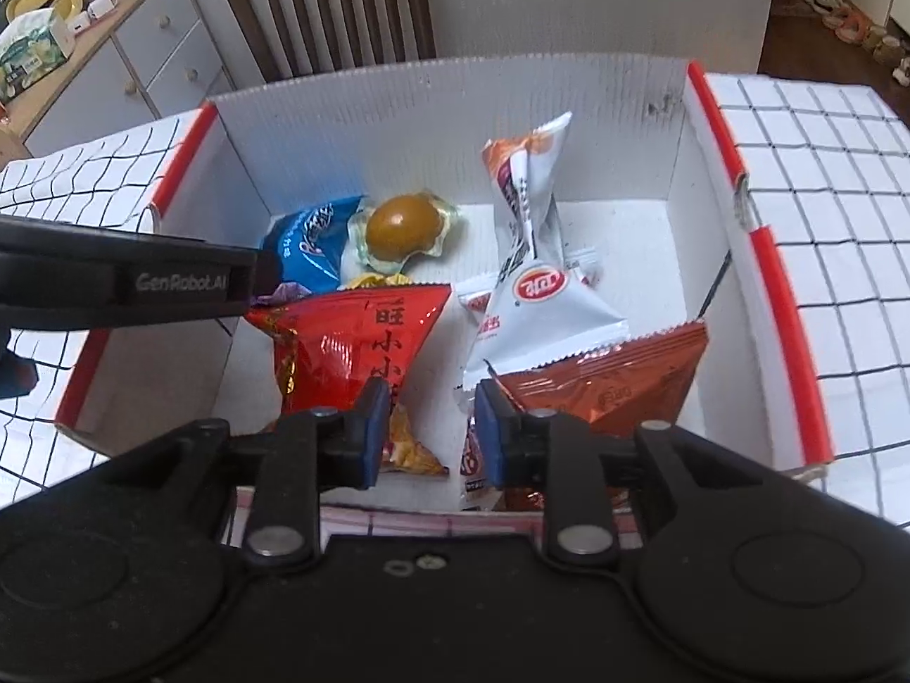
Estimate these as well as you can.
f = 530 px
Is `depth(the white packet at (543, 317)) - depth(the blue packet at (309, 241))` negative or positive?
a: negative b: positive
a
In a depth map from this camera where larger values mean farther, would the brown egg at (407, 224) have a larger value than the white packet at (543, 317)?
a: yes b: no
a
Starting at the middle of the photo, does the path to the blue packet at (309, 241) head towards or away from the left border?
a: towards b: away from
a
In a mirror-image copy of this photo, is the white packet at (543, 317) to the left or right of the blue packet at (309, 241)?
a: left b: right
a
